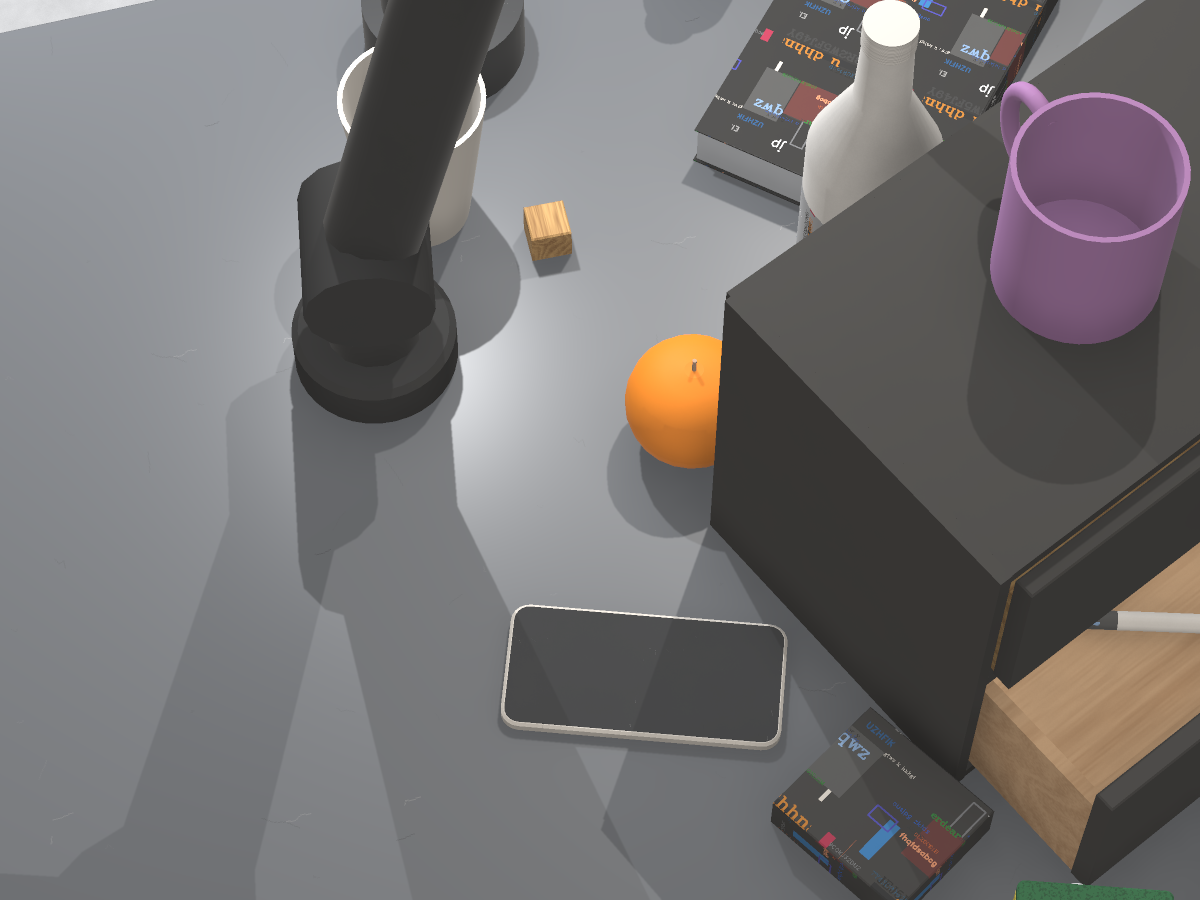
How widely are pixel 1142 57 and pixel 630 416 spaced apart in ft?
1.173

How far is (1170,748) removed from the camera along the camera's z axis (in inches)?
69.32

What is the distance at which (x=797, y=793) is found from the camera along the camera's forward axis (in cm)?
184.5

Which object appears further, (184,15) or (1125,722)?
(184,15)

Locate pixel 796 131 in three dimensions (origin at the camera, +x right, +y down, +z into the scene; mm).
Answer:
(119, -193, 2051)

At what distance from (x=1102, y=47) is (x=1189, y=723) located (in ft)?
1.199

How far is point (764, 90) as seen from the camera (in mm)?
2065

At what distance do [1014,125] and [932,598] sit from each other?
248 mm

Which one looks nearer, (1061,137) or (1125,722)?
(1061,137)

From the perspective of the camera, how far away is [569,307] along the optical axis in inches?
79.85

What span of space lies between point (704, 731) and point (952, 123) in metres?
0.423

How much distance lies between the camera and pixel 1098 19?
213.3 centimetres

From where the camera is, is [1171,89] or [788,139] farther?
[788,139]

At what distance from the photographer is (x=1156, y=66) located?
1814 mm

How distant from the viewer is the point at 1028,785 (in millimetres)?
1824

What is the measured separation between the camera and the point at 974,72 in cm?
207.2

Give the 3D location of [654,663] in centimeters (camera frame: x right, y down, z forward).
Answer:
(3.1, 12.0, 190.4)
